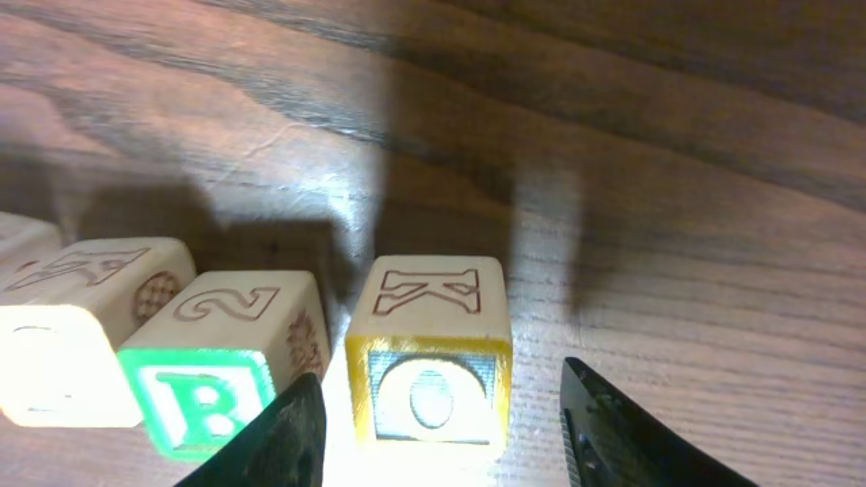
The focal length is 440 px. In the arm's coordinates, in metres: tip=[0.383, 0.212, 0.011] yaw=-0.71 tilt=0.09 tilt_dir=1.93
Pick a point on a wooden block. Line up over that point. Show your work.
Wooden block: pixel (79, 299)
Where the gripper would land: (427, 402)
Error right in the image ~ -0.064 m
Error up in the image ~ 0.027 m
Image right, in the arm's axes = (cos(yaw), sin(yaw)) = (cos(-0.71), sin(-0.71)) = (0.758, -0.652)
Image up, in the arm's axes = (-sin(yaw), cos(yaw)) = (0.652, 0.758)
Move = error right * image right + error up * image up = -0.064 * (0.758, -0.652) + 0.027 * (0.652, 0.758) = (-0.031, 0.062) m
Target = tip + move = (0.383, 0.212) + (-0.031, 0.062) = (0.352, 0.274) m
Length of the move = sqrt((-0.031)**2 + 0.062**2) = 0.069 m
Lined up before moving (within 0.02 m)? 0.069 >= 0.02, so no
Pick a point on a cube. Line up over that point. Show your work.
Cube: pixel (428, 337)
Where the gripper would land: (427, 402)
Error right in the image ~ 0.002 m
Error up in the image ~ 0.024 m
Image right, in the arm's axes = (cos(yaw), sin(yaw)) = (cos(-0.71), sin(-0.71)) = (0.758, -0.652)
Image up, in the arm's axes = (-sin(yaw), cos(yaw)) = (0.652, 0.758)
Move = error right * image right + error up * image up = 0.002 * (0.758, -0.652) + 0.024 * (0.652, 0.758) = (0.017, 0.017) m
Target = tip + move = (0.383, 0.212) + (0.017, 0.017) = (0.400, 0.229) m
Length of the move = sqrt(0.017**2 + 0.017**2) = 0.024 m
Lined up before moving (within 0.02 m)? 0.024 >= 0.02, so no
